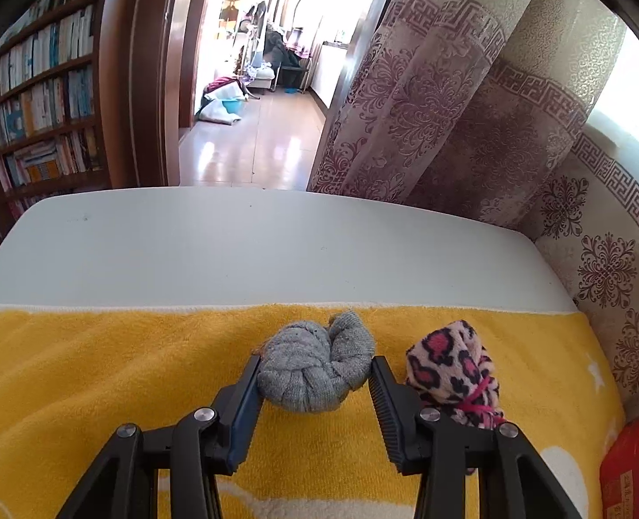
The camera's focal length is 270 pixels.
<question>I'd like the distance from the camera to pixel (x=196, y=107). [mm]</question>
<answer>1999 millimetres</answer>
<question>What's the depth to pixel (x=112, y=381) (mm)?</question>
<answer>101 millimetres</answer>
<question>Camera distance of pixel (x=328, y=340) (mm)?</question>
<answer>115 millimetres</answer>
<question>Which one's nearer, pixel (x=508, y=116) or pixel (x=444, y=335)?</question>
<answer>pixel (x=444, y=335)</answer>
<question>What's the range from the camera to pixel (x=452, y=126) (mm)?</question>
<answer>288 millimetres</answer>
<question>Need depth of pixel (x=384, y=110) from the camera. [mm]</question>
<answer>261 millimetres</answer>
